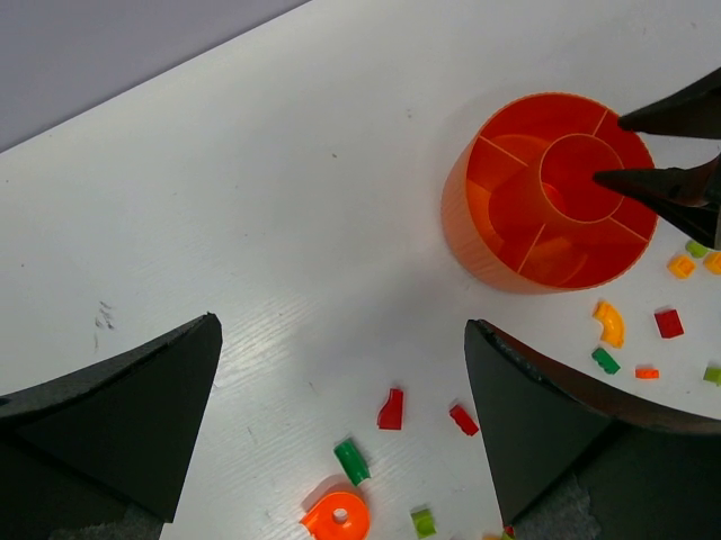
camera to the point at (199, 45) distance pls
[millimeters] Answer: Looks like 396 millimeters.
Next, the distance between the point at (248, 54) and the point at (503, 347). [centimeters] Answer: Estimated: 39.6 centimeters.
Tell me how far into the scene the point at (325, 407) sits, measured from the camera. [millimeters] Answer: The depth is 378 millimeters.
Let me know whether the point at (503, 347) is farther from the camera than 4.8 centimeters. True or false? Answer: True.
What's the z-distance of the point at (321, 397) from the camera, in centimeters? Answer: The point at (321, 397) sits about 37.9 centimeters away.
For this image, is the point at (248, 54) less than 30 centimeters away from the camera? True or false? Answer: False.
